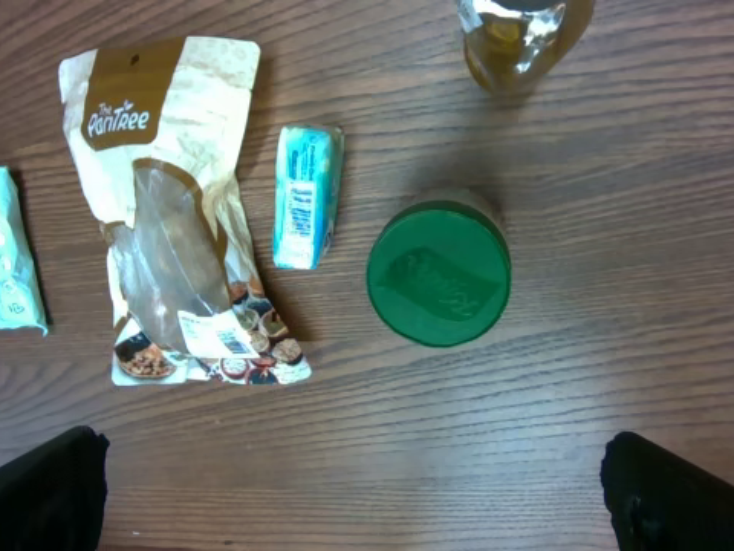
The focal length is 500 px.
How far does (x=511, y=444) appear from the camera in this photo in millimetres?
332

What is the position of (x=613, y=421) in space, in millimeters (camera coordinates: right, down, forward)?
(156, 92, 312)

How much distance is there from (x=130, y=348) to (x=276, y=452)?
13.1 cm

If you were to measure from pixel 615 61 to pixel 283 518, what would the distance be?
1.272 feet

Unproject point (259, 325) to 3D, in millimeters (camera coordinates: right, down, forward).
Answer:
(-66, 30, 305)

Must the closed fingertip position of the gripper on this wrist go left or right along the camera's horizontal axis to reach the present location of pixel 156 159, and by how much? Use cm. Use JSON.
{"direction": "left", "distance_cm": 11.2}

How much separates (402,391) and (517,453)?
0.087 metres

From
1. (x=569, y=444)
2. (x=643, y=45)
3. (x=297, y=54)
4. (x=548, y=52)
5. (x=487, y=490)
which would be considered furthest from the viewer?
(x=487, y=490)

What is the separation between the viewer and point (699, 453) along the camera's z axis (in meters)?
0.305

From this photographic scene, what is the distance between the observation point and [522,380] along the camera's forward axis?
317mm

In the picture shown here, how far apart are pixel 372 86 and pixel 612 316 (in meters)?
0.195

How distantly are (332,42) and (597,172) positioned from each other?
0.166 meters

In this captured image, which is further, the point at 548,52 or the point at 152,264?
the point at 152,264

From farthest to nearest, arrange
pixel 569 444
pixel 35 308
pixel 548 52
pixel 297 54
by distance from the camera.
pixel 35 308
pixel 569 444
pixel 297 54
pixel 548 52

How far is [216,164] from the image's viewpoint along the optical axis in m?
0.279

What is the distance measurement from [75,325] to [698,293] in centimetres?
42.9

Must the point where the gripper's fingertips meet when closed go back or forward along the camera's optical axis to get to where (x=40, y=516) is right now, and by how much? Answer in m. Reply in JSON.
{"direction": "back", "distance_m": 0.019}

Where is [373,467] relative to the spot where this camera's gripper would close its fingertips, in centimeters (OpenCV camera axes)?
(0.5, 10.6, 26.7)

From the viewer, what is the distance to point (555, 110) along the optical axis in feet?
0.881

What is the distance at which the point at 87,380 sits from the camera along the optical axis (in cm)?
39.8

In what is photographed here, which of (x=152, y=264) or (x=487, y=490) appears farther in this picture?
(x=487, y=490)

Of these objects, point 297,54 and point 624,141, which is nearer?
point 624,141

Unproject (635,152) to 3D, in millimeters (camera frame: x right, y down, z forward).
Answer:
(145, -66, 265)

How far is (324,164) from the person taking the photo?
0.257 metres

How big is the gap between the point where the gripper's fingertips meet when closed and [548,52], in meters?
0.146

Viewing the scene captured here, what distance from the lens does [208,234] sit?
0.301m

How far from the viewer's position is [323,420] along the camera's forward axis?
1.179 feet
